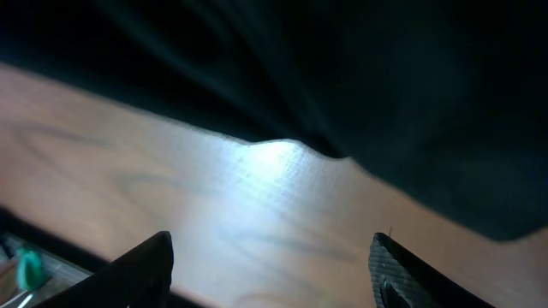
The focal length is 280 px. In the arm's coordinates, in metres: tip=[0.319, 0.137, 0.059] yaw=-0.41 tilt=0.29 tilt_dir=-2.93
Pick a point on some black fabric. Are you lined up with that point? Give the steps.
Black fabric: at (400, 82)
Spot straight below the gripper: (303, 142)
Gap right in the image ~ 0.041 m
Gap up in the image ~ 0.039 m
Image right, in the arm's axes = (cos(yaw), sin(yaw)) = (cos(-0.41), sin(-0.41)) = (0.917, -0.399)
Image up, in the arm's axes = (-sin(yaw), cos(yaw)) = (0.399, 0.917)
Move = gap right * image right + gap up * image up = 0.041 * (0.917, -0.399) + 0.039 * (0.399, 0.917) = (0.053, 0.019) m
Target = tip + move = (0.319, 0.137) + (0.053, 0.019) = (0.372, 0.156) m
Length of the move = sqrt(0.053**2 + 0.019**2) = 0.056 m
Lined up (within 0.02 m)? 0.056 >= 0.02, so no
